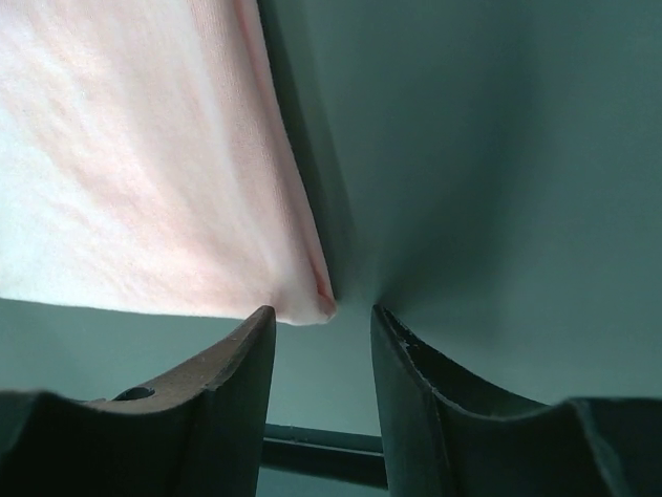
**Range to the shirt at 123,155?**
approx. 15.7 cm

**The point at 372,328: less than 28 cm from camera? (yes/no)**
yes

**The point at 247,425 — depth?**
approx. 9.2 cm

